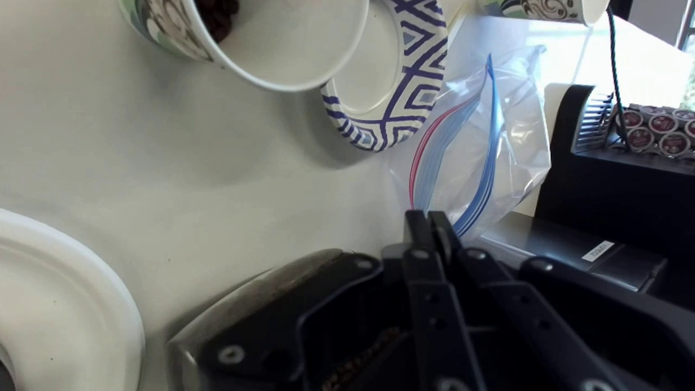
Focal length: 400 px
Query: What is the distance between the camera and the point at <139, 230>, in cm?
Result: 25.3 cm
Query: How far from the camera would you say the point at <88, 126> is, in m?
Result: 0.220 m
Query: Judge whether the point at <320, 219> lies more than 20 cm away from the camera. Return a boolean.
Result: true
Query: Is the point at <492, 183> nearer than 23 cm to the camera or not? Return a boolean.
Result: false
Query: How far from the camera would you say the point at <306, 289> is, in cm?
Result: 10.7 cm
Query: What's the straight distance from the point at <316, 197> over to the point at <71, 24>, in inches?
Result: 8.1 in
